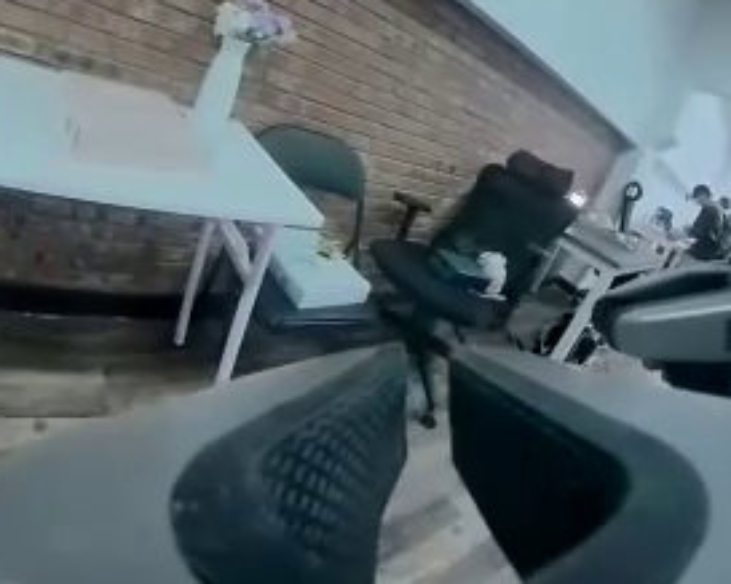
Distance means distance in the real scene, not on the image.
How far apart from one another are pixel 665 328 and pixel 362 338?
1.708 m

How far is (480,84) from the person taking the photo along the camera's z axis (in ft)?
5.187

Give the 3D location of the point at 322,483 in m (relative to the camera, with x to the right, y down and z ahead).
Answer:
(-0.010, 0.045, 0.098)

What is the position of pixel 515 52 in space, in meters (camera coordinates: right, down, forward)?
(0.696, -1.094, 1.563)

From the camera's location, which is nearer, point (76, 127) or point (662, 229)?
point (76, 127)

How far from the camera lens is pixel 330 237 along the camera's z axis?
64.59 inches

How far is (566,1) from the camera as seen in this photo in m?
1.352

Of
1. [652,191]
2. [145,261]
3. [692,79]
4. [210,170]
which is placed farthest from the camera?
[652,191]

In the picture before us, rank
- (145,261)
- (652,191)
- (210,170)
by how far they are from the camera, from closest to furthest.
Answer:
(210,170) < (145,261) < (652,191)

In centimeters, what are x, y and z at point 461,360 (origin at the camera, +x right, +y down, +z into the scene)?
(2.6, 2.0, 11.5)

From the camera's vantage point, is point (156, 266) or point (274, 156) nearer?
point (274, 156)

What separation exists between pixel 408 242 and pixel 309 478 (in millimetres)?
1649

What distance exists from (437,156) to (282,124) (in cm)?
76.5

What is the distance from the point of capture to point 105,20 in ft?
2.630

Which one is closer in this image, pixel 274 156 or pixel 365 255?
pixel 274 156

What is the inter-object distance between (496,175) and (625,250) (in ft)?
2.730

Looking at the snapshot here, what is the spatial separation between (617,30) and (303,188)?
6.596ft

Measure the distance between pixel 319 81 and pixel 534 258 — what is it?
115.8 centimetres

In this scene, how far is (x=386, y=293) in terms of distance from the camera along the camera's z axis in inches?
79.31

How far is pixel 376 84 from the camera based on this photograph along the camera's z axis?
1.321 meters

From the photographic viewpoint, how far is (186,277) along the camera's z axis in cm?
146.4

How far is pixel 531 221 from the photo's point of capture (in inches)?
67.81

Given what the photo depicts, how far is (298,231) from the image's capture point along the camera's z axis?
4.409 ft
